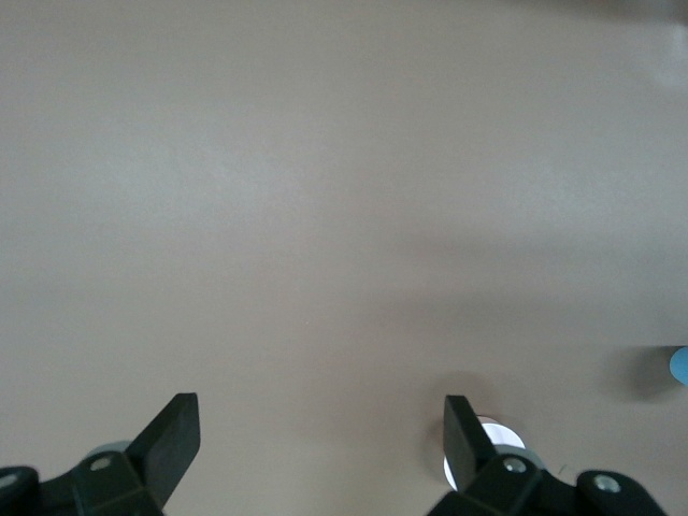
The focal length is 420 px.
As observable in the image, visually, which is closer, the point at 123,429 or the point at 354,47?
the point at 354,47

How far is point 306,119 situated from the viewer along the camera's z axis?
577mm

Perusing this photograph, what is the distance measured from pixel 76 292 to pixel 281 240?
0.31 metres

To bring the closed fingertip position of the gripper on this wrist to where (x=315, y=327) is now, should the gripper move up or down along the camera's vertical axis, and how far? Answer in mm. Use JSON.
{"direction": "down", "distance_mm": 32}

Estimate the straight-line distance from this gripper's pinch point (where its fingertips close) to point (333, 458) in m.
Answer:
0.52

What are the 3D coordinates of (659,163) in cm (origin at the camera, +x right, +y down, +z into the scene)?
(44.3, -14.0, 58.5)

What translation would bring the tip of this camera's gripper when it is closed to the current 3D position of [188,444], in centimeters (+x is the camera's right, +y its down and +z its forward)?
(-4.5, 0.1, -2.1)

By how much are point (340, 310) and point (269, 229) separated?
15.4cm

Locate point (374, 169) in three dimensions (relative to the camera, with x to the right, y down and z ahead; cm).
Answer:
(3.8, -13.1, 58.5)

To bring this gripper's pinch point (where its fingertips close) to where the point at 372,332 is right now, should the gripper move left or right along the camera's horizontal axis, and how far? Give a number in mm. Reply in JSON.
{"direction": "right", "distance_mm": 47}

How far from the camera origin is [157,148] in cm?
58.0

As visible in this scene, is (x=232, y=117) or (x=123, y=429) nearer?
(x=232, y=117)

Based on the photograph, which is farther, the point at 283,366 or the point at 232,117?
the point at 283,366

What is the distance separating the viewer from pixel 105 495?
0.300 ft

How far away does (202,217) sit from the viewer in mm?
591

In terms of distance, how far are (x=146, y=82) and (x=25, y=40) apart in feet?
0.56

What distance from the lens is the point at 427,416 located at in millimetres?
625

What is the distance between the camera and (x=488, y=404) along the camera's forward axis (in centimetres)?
62.4

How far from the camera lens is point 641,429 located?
0.63m

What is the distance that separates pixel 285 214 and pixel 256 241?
5.7 centimetres

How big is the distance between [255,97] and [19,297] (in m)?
0.45

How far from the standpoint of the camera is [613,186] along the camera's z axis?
23.18 inches

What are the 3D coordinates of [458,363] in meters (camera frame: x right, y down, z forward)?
(0.165, 0.150, 0.616)

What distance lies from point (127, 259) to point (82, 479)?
22.10 inches

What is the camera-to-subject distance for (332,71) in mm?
570
